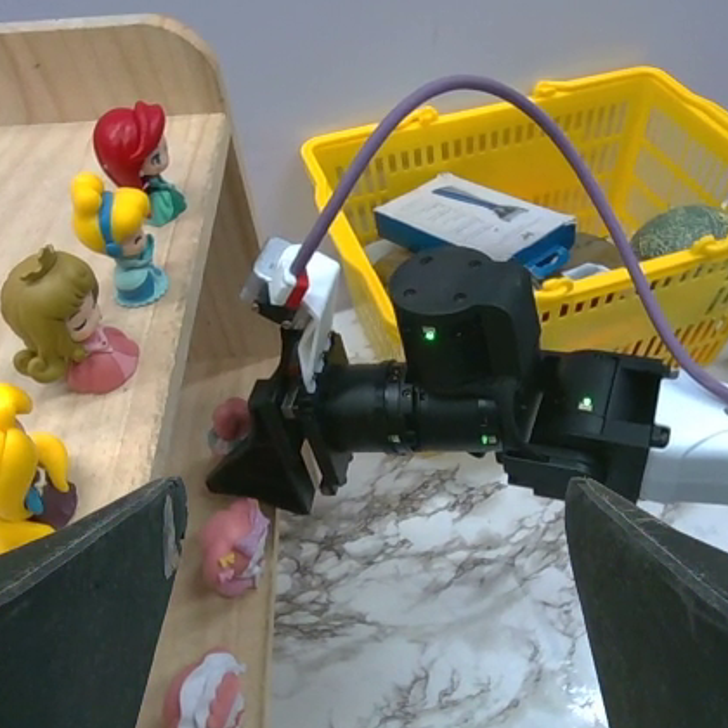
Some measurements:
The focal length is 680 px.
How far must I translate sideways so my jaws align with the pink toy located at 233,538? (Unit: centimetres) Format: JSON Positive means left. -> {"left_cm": 9.4}
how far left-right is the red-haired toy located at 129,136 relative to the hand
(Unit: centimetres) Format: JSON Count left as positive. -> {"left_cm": 11.8}
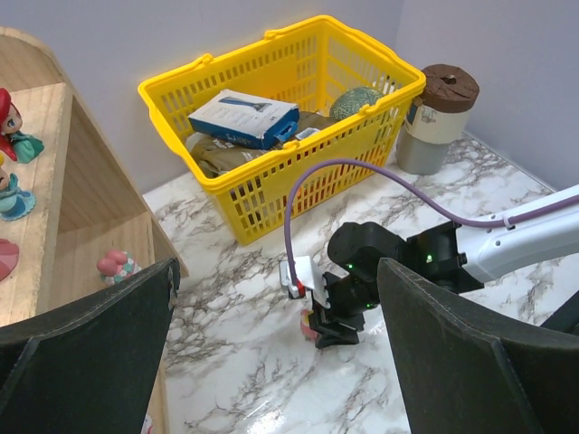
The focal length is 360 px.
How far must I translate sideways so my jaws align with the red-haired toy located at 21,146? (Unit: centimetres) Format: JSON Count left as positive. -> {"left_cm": 20.7}
